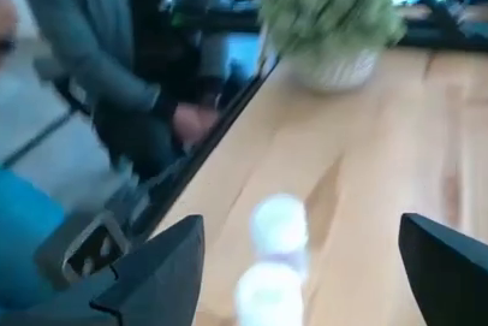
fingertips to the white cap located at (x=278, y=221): 12 centimeters
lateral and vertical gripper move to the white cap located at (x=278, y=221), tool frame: left 1 centimeter, down 6 centimeters
